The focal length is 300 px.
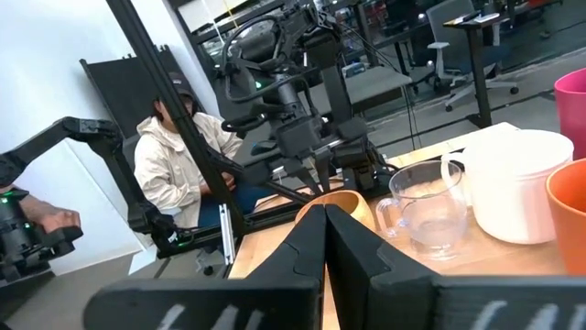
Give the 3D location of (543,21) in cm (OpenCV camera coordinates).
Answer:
(269.3, -159.2, 324.6)

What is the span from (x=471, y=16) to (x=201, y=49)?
293.3 centimetres

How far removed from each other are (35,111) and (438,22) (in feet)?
13.421

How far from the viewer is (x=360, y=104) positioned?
1.134 meters

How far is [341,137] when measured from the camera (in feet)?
1.429

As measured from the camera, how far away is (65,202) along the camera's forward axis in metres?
3.229

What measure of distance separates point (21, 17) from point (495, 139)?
3925 millimetres

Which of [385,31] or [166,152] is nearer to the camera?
[166,152]

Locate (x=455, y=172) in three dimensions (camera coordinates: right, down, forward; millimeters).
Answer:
(180, 8, 340)

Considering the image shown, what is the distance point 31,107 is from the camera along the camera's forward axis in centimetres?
273.5

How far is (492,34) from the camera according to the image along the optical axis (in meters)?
3.165

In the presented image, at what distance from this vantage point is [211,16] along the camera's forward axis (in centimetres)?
356.8

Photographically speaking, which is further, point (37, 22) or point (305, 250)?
point (37, 22)

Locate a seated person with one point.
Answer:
(179,150)

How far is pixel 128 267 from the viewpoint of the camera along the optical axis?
3.141 metres

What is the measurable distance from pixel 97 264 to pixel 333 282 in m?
4.376

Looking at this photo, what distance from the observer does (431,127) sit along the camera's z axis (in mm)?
3127
